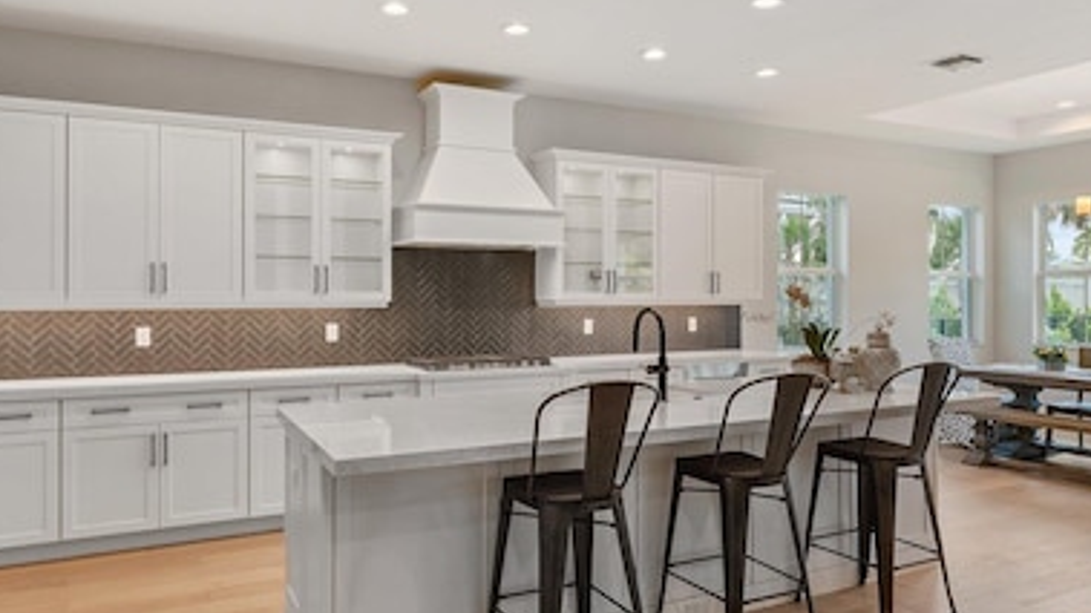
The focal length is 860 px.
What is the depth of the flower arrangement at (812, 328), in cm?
407.2
